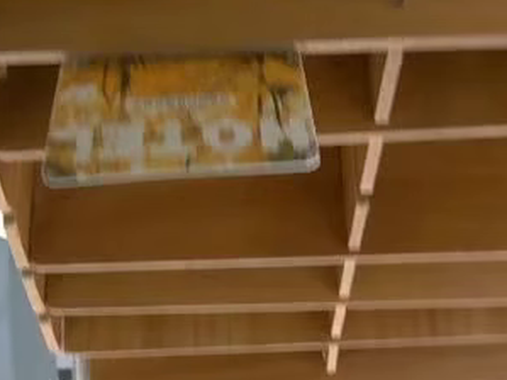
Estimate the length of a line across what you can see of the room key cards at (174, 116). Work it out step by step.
True size ≈ 5.4 cm
Opposite edges: (50, 124), (311, 108)
Apparent size = sqrt((311 - 50)^2 + (124 - 108)^2) = 261 px
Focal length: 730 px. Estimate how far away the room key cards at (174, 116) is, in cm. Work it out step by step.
Distance = focal length * true size / apparent size = 730 * 5.4 / 261 = 15.1 cm
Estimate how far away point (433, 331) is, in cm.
27.3
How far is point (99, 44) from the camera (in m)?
0.164
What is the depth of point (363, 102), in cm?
19.0
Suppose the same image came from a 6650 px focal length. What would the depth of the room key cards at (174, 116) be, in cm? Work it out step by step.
Distance = focal length * true size / apparent size = 6650 * 5.4 / 261 = 137.6 cm
